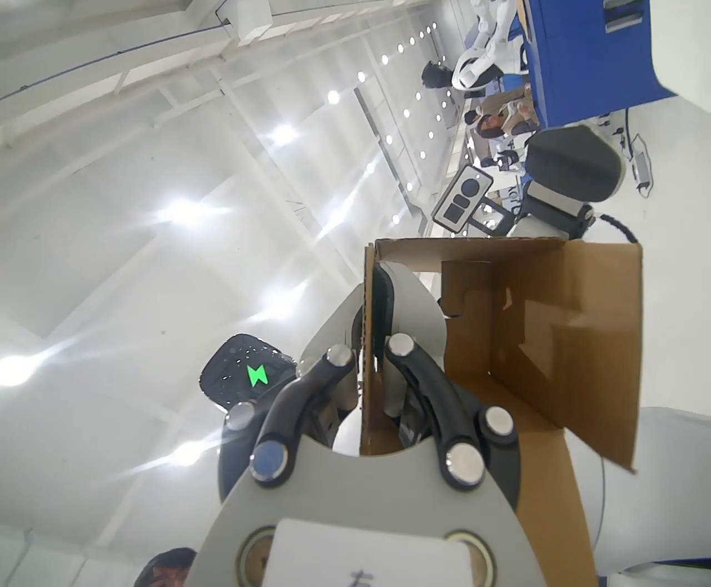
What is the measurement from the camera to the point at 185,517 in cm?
335.5

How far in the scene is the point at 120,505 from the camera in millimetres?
3145

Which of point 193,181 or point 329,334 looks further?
point 193,181

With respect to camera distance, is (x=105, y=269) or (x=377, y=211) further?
(x=377, y=211)

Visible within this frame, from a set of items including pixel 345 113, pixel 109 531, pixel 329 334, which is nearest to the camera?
pixel 329 334

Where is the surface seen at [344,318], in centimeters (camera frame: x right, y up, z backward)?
(-0.8, -1.4, -10.8)

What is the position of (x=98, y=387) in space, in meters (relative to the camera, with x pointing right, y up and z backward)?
(-3.419, -1.322, -3.108)

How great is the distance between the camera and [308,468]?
0.206 feet

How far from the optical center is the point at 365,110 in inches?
219.30

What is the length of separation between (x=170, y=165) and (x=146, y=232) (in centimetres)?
100.9

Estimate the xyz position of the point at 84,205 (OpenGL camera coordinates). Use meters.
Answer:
(-3.543, 0.970, -3.045)

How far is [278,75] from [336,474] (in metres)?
5.903

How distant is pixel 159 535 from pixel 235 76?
684.6cm

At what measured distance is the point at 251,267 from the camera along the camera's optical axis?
4233 millimetres

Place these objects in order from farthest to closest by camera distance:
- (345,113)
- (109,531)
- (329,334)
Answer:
1. (345,113)
2. (109,531)
3. (329,334)

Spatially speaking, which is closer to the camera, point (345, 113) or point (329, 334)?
point (329, 334)

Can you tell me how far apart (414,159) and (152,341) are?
6.284m

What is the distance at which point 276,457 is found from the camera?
61mm

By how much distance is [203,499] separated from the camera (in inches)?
133.45

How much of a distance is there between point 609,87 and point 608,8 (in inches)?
9.23

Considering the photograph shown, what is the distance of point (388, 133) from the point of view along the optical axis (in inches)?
233.57

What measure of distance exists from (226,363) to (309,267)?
4.323 meters

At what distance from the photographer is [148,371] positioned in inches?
135.75
